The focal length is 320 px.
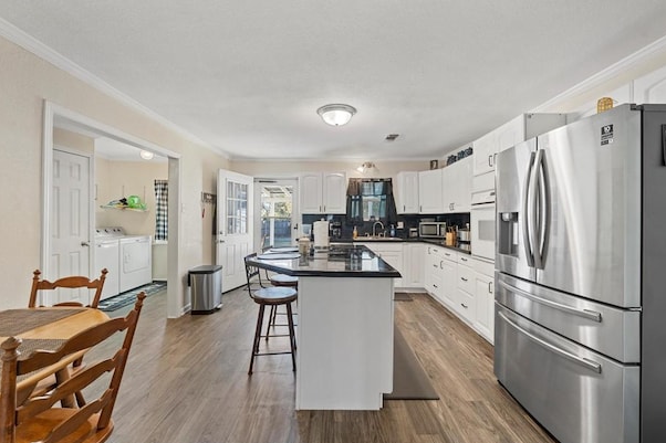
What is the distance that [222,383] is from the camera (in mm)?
2502

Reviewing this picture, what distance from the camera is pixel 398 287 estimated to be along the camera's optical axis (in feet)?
18.6

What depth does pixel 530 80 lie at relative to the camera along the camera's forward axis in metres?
2.58

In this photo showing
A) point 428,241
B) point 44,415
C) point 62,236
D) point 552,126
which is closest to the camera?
point 44,415

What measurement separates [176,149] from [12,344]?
12.1 feet

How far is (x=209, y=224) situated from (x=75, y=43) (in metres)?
3.41

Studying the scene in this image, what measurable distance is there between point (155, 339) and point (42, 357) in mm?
2873

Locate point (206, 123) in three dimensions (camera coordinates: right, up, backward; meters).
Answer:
(-1.52, 1.18, -3.86)

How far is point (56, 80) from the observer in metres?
2.30

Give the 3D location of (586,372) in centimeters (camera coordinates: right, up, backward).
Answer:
(132, -78, -167)

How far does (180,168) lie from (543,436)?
4.40 meters

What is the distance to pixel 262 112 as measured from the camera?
11.2ft

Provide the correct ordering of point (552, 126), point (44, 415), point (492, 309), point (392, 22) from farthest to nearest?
point (492, 309)
point (552, 126)
point (392, 22)
point (44, 415)

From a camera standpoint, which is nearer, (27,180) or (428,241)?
(27,180)

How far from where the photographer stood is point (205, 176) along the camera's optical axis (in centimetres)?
501

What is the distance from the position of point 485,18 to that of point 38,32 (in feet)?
8.79

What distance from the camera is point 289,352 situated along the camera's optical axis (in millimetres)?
2898

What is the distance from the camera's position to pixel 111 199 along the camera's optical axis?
20.0ft

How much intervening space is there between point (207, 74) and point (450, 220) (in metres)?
4.68

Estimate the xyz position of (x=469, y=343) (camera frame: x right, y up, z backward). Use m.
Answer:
(1.42, -1.26, -3.35)

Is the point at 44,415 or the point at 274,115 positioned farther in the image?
the point at 274,115

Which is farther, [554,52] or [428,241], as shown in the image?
[428,241]

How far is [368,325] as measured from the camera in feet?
7.14
